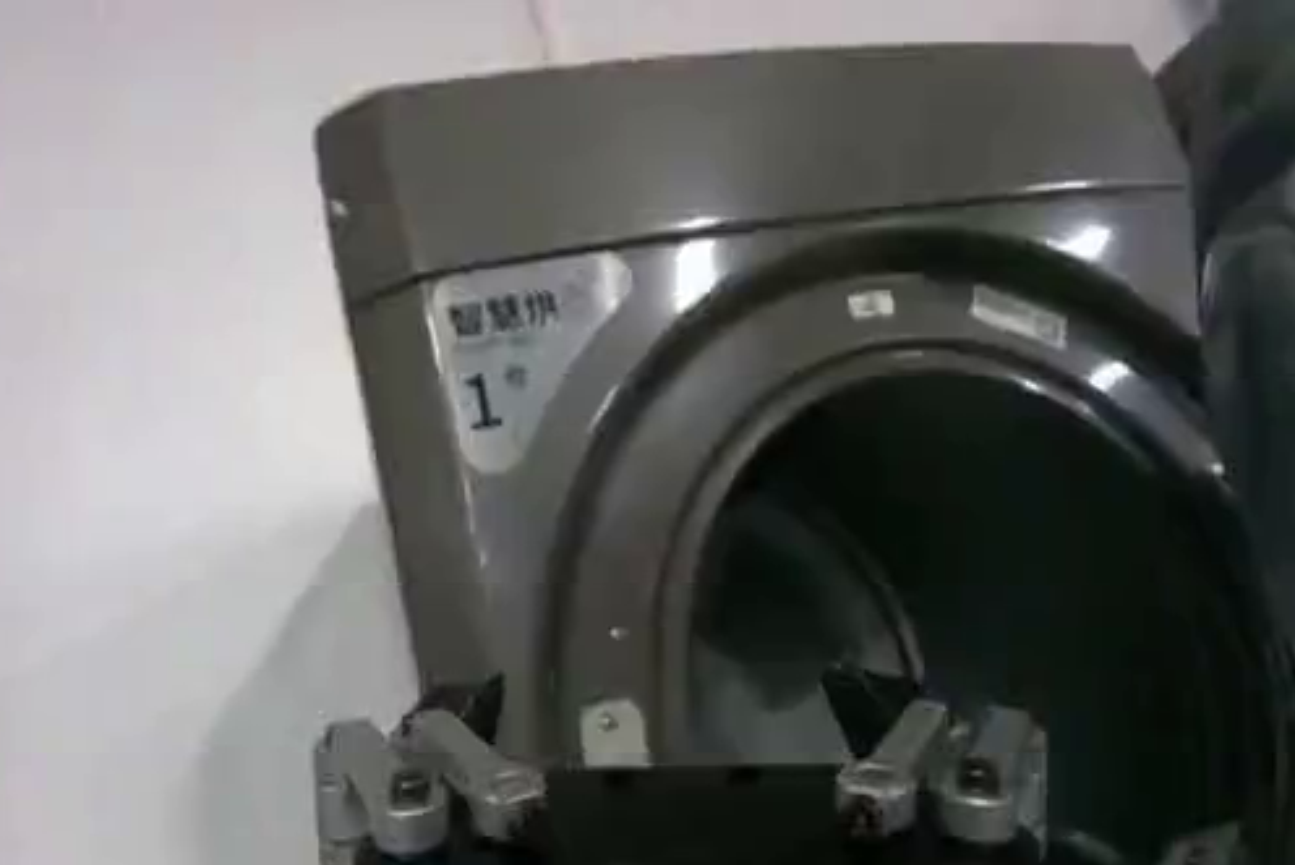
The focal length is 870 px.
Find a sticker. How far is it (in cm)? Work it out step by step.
Pixel: (1001, 309)
Edge pixels: (972, 301), (1064, 331)
Apparent size = sqrt((1064 - 972)^2 + (331 - 301)^2) = 97 px
True size ≈ 6.9 cm
Depth = focal length * true size / apparent size = 870 * 6.9 / 97 = 61.9 cm
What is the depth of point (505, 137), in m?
0.55
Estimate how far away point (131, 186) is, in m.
1.28
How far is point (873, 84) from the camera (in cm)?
62.9
